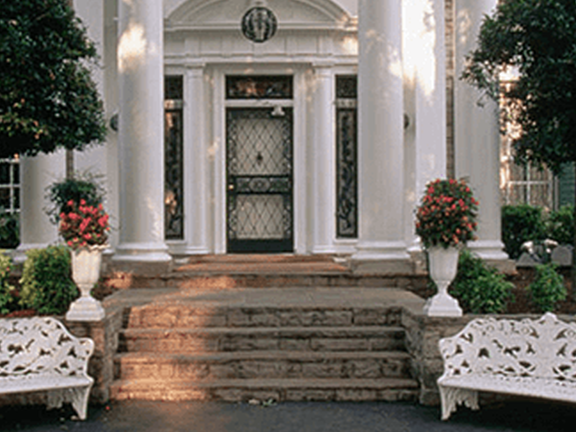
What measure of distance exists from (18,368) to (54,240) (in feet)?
13.4

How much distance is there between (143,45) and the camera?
10.0m

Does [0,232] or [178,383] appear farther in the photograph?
[0,232]

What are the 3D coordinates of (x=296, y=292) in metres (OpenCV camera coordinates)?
(0.09, 0.84, 9.63)

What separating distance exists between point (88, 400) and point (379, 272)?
3.97m

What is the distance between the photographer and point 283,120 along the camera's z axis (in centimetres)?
1306

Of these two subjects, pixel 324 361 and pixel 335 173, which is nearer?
pixel 324 361

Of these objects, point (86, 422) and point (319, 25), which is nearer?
point (86, 422)

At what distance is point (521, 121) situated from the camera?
10.2 meters

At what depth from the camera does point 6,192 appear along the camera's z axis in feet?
47.8

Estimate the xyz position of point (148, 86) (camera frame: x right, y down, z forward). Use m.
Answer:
(-1.66, -1.54, 10.03)

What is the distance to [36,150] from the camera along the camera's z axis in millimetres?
9514

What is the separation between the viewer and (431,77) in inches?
475

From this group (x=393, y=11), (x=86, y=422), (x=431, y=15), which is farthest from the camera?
(x=431, y=15)

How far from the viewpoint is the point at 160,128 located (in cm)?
1018

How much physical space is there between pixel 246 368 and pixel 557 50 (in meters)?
4.85

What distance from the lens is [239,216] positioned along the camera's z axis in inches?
514

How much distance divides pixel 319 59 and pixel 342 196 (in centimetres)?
211

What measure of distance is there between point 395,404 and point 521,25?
4.60 m

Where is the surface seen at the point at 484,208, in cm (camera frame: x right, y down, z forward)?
(243, -10, 1060)

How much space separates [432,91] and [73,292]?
5857 millimetres

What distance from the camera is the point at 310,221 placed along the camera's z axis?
12.9 m

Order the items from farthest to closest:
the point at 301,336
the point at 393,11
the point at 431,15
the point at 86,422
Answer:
the point at 431,15
the point at 393,11
the point at 301,336
the point at 86,422
